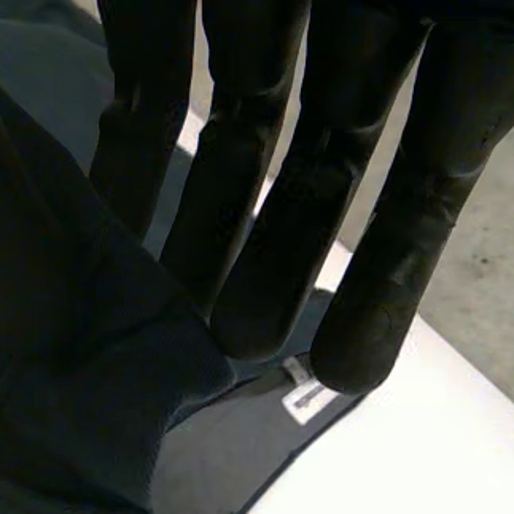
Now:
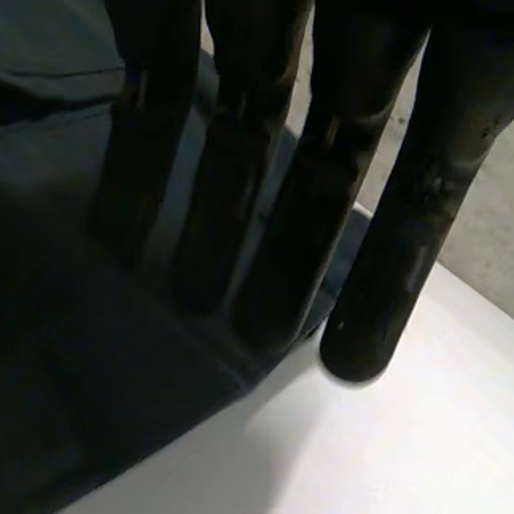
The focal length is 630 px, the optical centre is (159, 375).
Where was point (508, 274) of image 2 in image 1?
out of view
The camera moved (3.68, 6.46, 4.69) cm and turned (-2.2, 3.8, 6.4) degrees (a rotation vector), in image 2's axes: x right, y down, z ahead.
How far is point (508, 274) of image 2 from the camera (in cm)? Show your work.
In image 1: out of view, so can't triangulate
Depth ~ 54.9 cm
